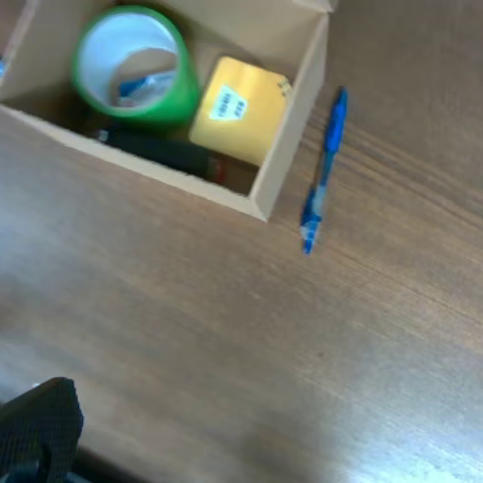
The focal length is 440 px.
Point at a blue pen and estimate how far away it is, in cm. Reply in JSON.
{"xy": [311, 216], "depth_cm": 36.5}
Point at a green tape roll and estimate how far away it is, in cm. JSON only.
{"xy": [129, 28], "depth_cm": 35.5}
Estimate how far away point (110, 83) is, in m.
0.38
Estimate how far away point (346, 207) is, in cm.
37.2
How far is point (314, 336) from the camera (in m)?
0.36
